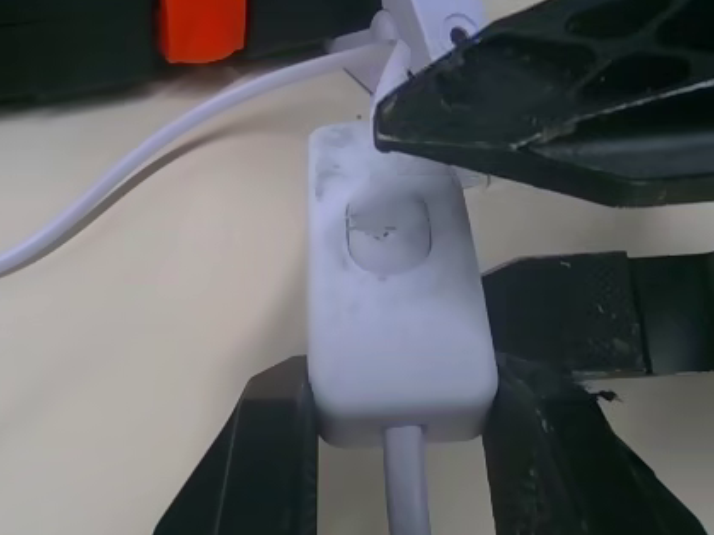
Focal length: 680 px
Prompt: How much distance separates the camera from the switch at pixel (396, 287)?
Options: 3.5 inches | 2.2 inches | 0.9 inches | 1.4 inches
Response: 3.5 inches

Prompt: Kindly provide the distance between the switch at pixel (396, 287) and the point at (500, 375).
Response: 0.7 inches

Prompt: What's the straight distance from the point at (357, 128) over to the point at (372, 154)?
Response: 0.3 inches

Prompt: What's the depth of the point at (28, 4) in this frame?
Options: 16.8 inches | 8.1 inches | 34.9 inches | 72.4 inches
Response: 8.1 inches

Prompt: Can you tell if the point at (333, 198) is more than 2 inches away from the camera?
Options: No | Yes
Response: Yes

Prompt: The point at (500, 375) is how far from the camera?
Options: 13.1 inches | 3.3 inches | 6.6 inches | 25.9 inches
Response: 3.3 inches

